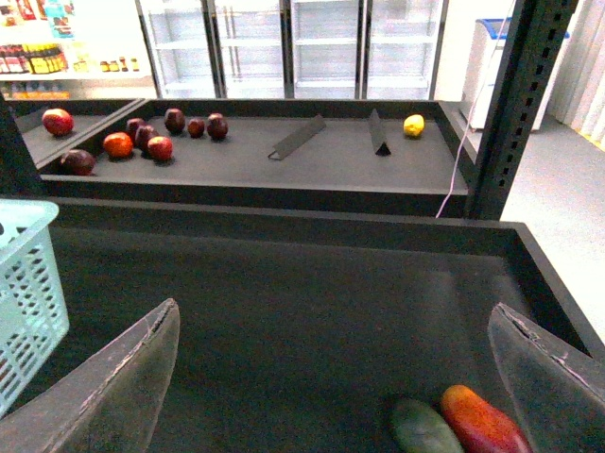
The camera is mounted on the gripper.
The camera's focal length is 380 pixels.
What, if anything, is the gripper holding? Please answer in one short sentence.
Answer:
The gripper is not holding anything.
Need depth of the spot at (119, 156) from the camera. Report lengths in millimeters. Roughly is fine. Just the number.
Answer:
1216
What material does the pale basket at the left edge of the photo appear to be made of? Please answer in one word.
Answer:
Plastic
Work out whether the yellow fruit at (414, 125) or the black post at (520, 105) is the more distant one.
Answer:
yellow fruit
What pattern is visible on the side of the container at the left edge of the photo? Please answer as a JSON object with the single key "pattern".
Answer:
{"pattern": "lattice"}
